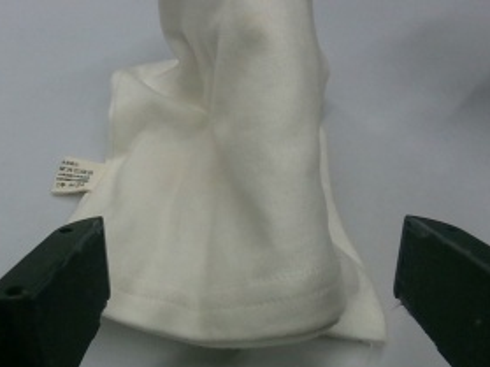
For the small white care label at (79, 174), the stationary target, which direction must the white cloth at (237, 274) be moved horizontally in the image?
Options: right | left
left
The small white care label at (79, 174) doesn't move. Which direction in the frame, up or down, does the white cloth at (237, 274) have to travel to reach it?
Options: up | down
up
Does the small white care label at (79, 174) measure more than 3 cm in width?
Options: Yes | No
No
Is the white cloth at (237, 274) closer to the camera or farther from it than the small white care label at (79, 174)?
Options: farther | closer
closer
